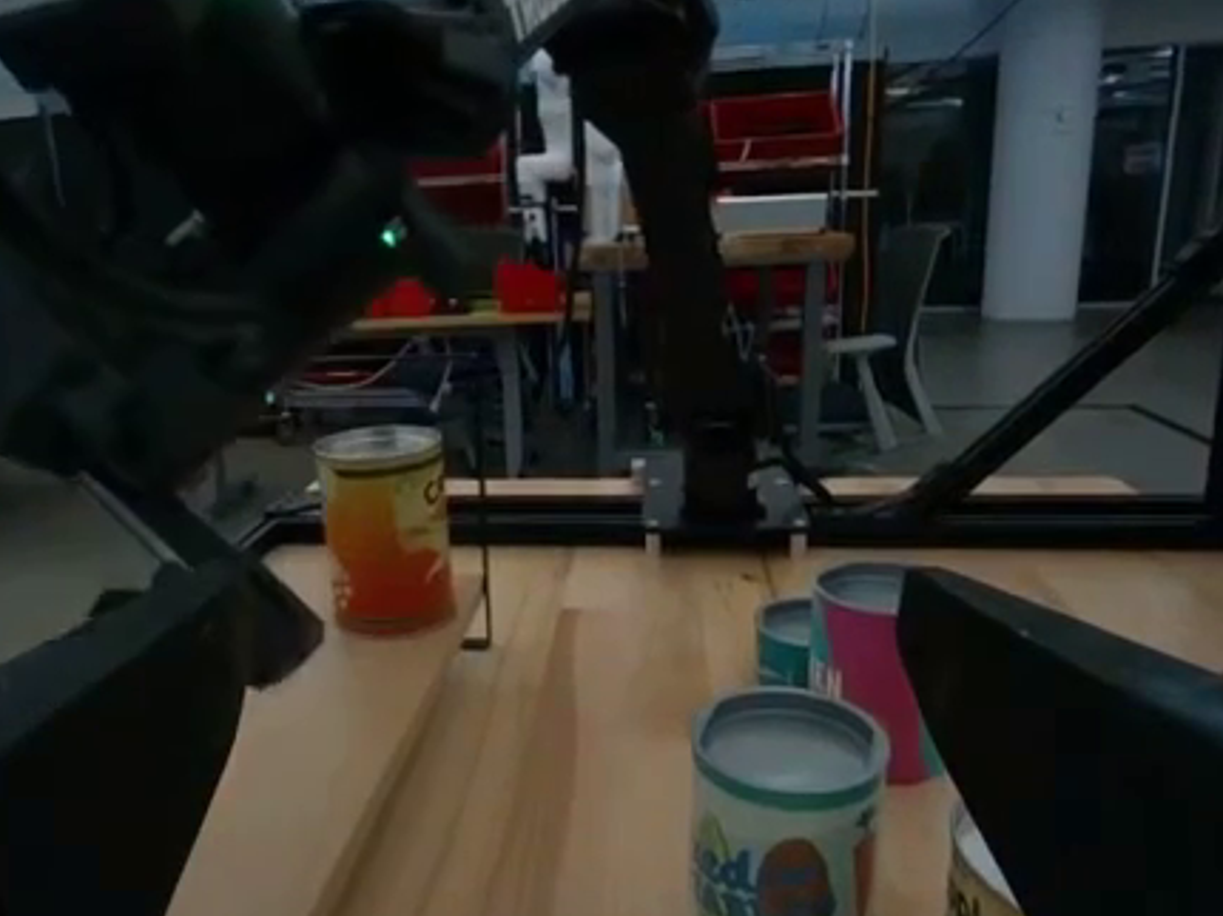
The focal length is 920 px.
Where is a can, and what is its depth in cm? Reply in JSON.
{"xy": [789, 749], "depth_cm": 30.6}
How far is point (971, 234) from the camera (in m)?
5.140
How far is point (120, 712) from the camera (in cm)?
7.5
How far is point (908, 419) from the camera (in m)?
2.934
